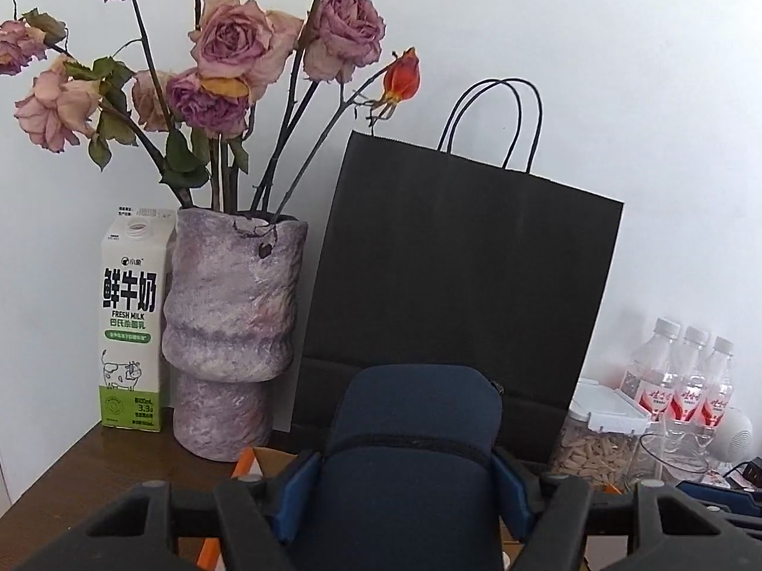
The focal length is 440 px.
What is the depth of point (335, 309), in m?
0.37
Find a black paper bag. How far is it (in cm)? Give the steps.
Position in the image: (449, 258)
Edge pixels: (315, 286), (587, 348)
Span in the image = √((587 - 315)² + (348 - 286)²) = 279 px
True span ≈ 24.7 cm
Distance from the camera = focal length · true span / span in the image = 440 · 24.7 / 279 = 39.0 cm
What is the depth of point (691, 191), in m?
0.46
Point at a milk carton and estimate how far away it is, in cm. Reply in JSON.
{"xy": [135, 247], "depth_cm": 35.5}
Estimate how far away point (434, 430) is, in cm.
13.3
